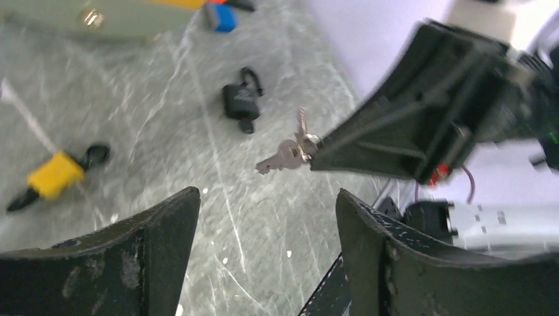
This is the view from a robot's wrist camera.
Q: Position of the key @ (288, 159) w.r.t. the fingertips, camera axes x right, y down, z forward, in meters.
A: 0.013, -0.018, 0.051
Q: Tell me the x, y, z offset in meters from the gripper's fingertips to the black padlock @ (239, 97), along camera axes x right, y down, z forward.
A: -0.054, -0.113, 0.286
